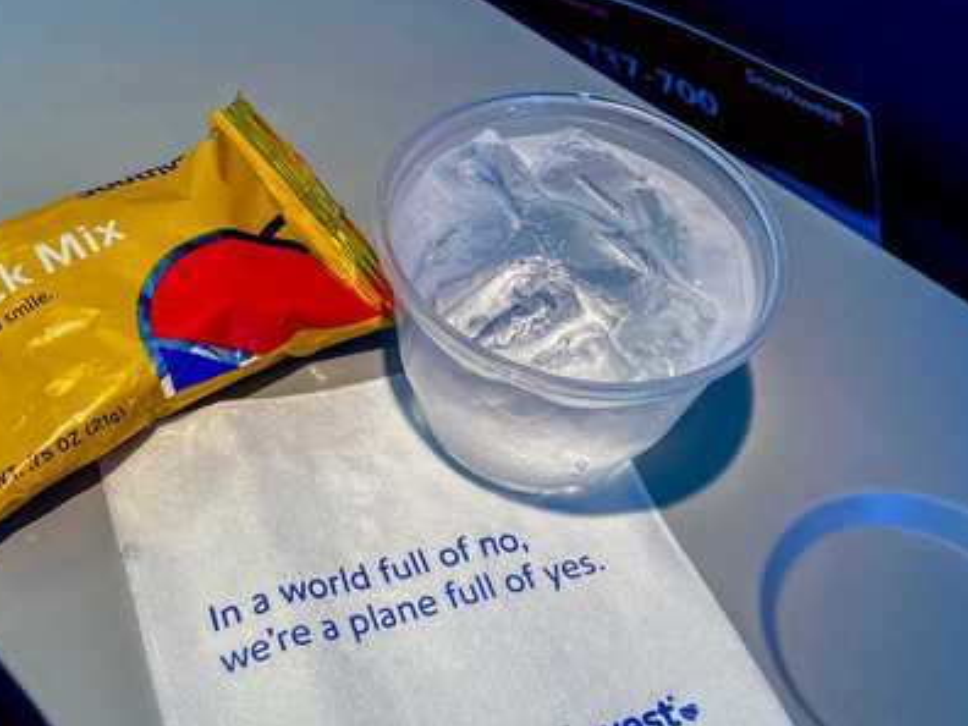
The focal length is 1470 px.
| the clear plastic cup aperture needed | 3 inches |
